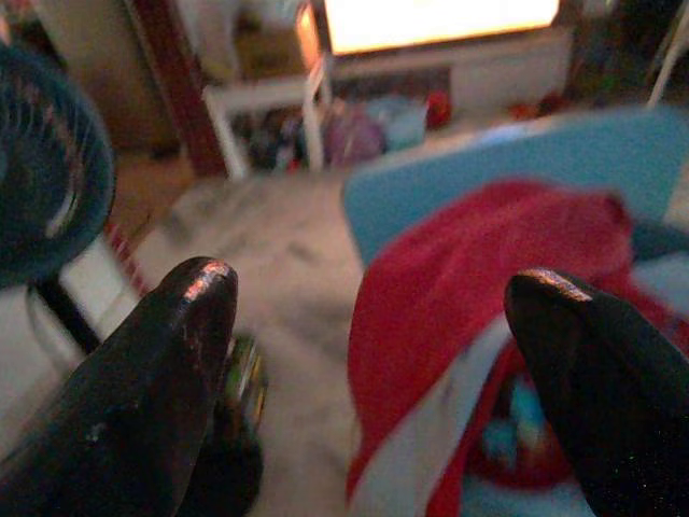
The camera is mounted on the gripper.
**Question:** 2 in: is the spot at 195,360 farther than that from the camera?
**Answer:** yes

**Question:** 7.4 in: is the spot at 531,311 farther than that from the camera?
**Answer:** no

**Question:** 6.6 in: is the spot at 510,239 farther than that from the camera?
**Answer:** yes

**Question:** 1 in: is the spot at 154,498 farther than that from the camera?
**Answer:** yes

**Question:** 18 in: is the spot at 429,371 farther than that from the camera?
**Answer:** no

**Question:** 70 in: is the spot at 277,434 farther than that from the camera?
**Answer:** no

